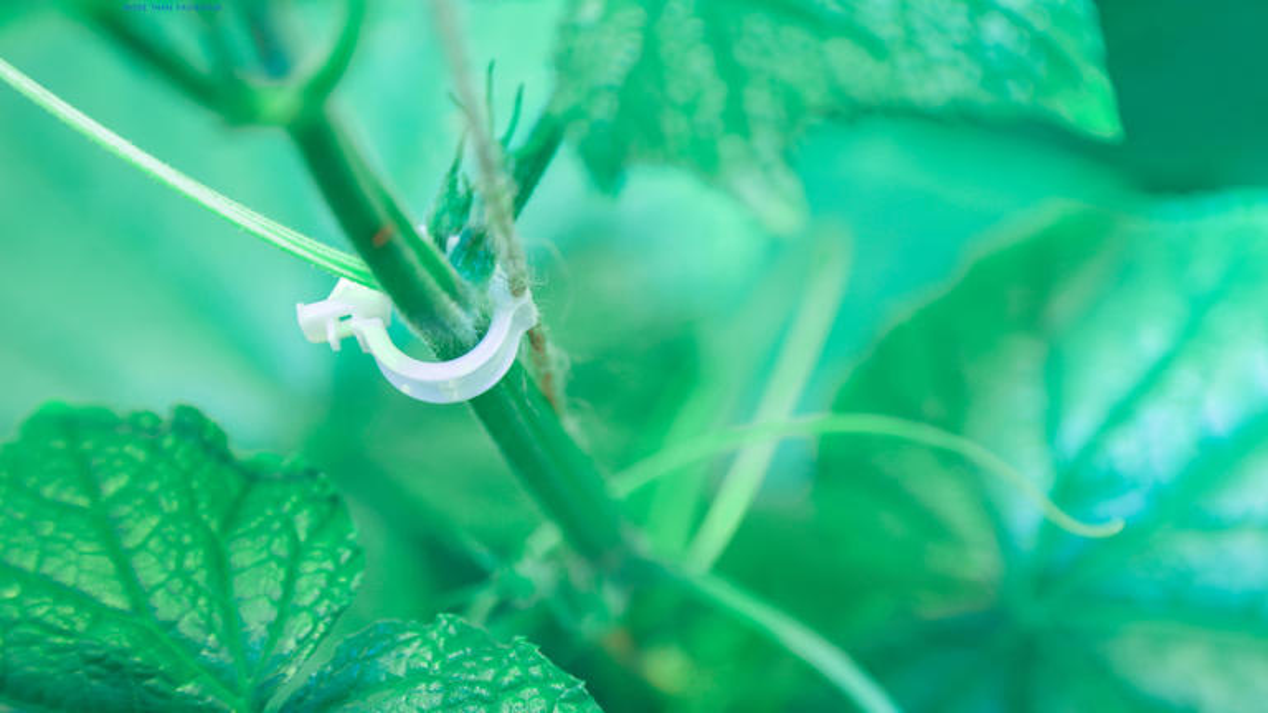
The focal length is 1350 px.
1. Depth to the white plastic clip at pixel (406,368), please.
19.7 centimeters
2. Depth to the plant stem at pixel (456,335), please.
19.9 centimeters
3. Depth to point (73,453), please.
20.4 centimeters
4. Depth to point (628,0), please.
23.8 centimeters
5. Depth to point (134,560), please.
20.8 centimeters
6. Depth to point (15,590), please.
20.2 centimeters
